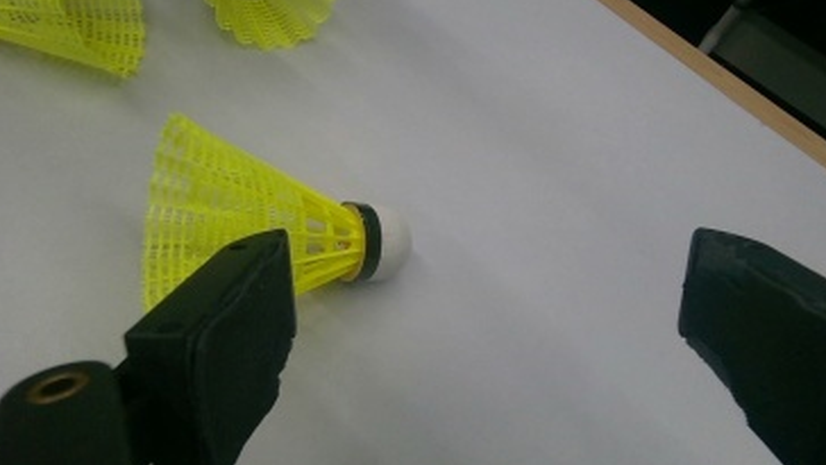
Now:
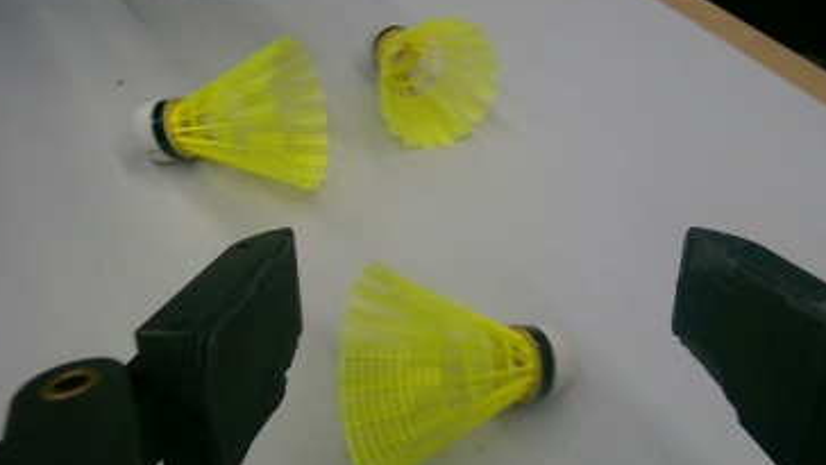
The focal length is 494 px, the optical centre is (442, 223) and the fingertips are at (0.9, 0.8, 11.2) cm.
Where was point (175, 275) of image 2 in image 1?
out of view
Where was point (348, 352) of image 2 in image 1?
[153, 238]
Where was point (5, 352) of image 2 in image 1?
out of view
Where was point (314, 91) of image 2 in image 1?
out of view
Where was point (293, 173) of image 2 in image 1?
[98, 60]
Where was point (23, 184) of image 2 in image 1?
out of view
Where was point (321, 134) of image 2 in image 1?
[134, 23]
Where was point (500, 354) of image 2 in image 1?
[324, 238]
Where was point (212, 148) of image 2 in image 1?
out of view
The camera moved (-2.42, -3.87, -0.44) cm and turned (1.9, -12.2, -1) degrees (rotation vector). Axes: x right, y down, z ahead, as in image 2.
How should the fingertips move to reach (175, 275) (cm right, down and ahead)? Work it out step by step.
In image 1: out of view, so can't triangulate
Estimated depth: about 19.2 cm
Right of the camera = (x - centre x) * depth / focal length = (175 - 442) * 19.2 / 494 = -10.4 cm
Down from the camera = (y - centre y) * depth / focal length = (275 - 223) * 19.2 / 494 = 2.0 cm
Offset = (right, down, depth) - fingertips = (-10.4, 2.0, 19.2) - (0.9, 0.8, 11.2) = (-11.3, 1.2, 8.0) cm
Is that point where the fingertips would close? no
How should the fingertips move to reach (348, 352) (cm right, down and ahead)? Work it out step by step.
In image 1: (153, 238)
Lens distortion: small
Corrected for the turn = (153, 238) rotated by (-1.9, 12.2, 1) degrees = (280, 249)
Disparity in y = 249 - 352 = -103 px
Pixels from centre = 249 - 223 = 26 px
Depth = (focal length * move down - pixels from centre * move ahead) / disparity = (494 * (-3.87) - 26 * (-0.44)) / (-103) = (-1911.78 - (-11.44)) / (-103) = -1900.34 / (-103) = 18.4 cm
Right of the camera = (x - centre x) * depth / focal length = (348 - 442) * 18.4 / 494 = -3.5 cm
Down from the camera = (y - centre y) * depth / focal length = (352 - 223) * 18.4 / 494 = 4.8 cm
Offset = (right, down, depth) - fingertips = (-3.5, 4.8, 18.4) - (0.9, 0.8, 11.2) = (-4.4, 4.0, 7.2) cm
Is that point where the fingertips would close? no
